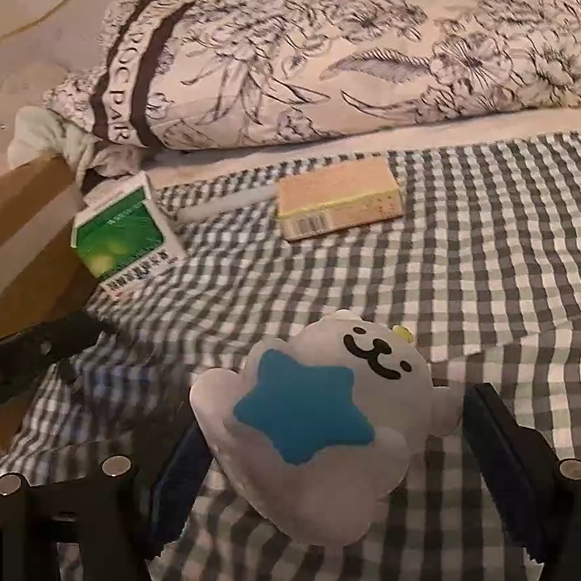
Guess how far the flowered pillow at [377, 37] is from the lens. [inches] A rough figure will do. Maybe 18 inches.
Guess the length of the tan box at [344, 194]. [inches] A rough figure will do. Roughly 4 inches.
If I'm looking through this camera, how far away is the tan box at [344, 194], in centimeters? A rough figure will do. It's about 34 centimeters away.
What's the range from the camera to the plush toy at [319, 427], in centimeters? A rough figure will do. About 8 centimeters from the camera.
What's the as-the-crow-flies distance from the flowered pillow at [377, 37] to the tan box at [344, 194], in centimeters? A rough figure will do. Estimated: 26 centimeters.
